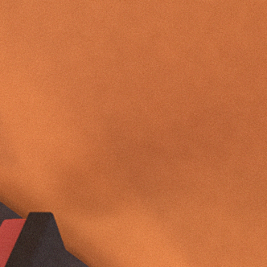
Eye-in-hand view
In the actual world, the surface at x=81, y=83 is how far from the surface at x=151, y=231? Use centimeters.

~5.4 cm

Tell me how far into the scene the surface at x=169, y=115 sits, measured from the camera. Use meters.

~0.102 m

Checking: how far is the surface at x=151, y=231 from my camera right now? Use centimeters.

~13.1 cm

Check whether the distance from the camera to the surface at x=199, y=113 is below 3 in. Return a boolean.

false

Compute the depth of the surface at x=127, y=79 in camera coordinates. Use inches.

~3.9 in

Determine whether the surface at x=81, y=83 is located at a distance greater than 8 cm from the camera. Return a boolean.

true

